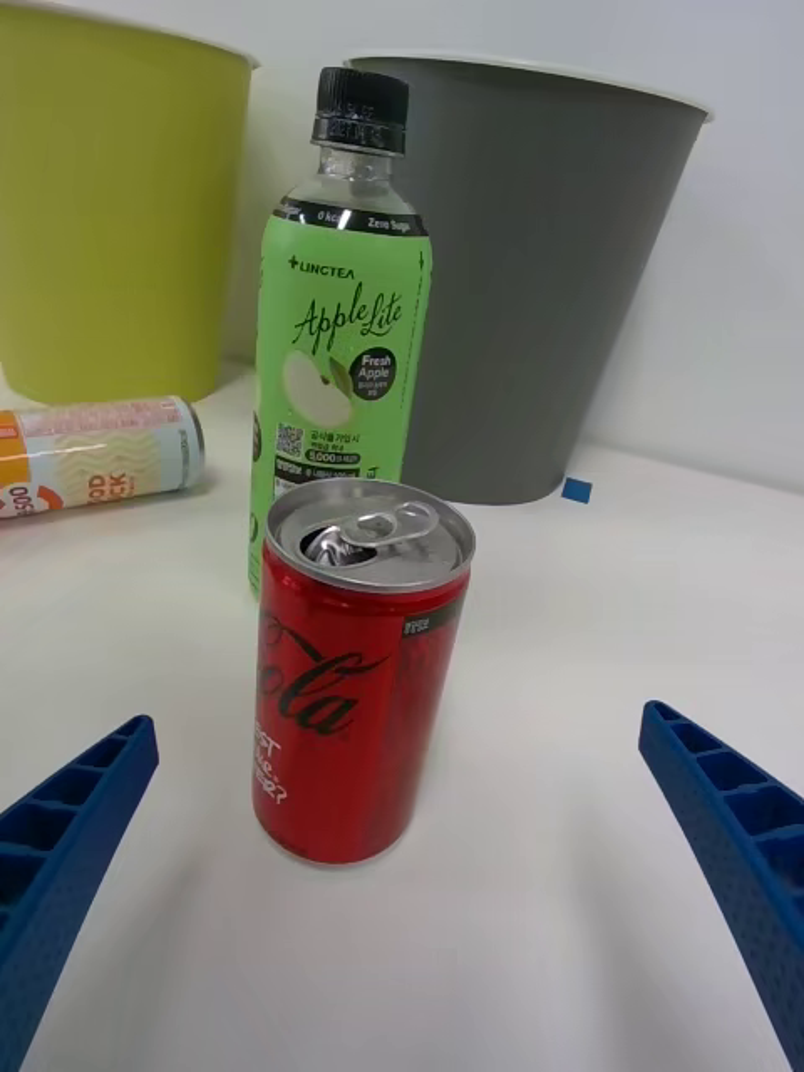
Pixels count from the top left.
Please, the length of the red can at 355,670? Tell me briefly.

End to end, the red can at 355,670 spans about 113 millimeters.

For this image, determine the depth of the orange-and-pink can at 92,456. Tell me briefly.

The orange-and-pink can at 92,456 is at a depth of 325 millimeters.

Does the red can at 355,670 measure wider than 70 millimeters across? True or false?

false

